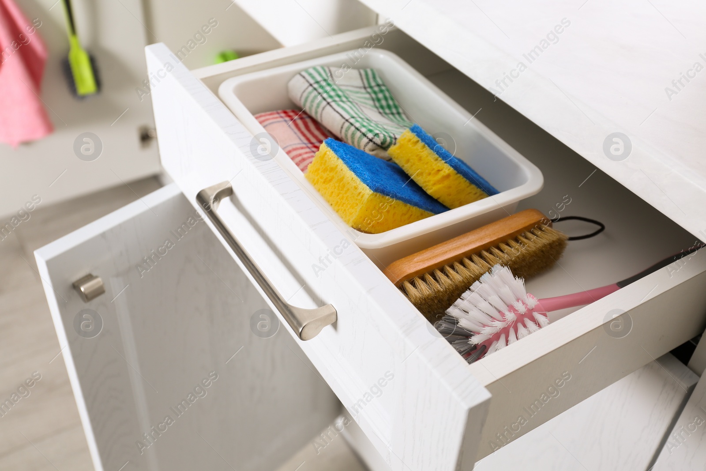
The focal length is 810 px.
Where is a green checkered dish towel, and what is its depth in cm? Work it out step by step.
Location: (351, 107)
Edges: (295, 75), (401, 133)
Apparent span = √((401 − 295)² + (133 − 75)²) = 121 px
True span ≈ 12.2 cm
Depth = focal length × true span ÷ apparent span = 810 × 12.2 ÷ 121 = 81.7 cm
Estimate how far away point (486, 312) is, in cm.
63.9
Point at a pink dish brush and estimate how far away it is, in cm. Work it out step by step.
Location: (512, 310)
Edges: (441, 331), (701, 246)
Apparent span = √((701 − 441)² + (331 − 246)²) = 274 px
True span ≈ 21.7 cm
Depth = focal length × true span ÷ apparent span = 810 × 21.7 ÷ 274 = 64.1 cm
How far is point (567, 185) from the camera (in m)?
0.820
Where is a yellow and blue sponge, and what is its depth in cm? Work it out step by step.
Location: (368, 188)
Edges: (311, 162), (427, 216)
Apparent span = √((427 − 311)² + (216 − 162)²) = 128 px
True span ≈ 10.9 cm
Depth = focal length × true span ÷ apparent span = 810 × 10.9 ÷ 128 = 69.0 cm
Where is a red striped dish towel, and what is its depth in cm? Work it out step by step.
Location: (295, 133)
Edges: (260, 113), (317, 149)
Apparent span = √((317 − 260)² + (149 − 113)²) = 67 px
True span ≈ 6.9 cm
Depth = focal length × true span ÷ apparent span = 810 × 6.9 ÷ 67 = 83.4 cm
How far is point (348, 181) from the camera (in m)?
0.680
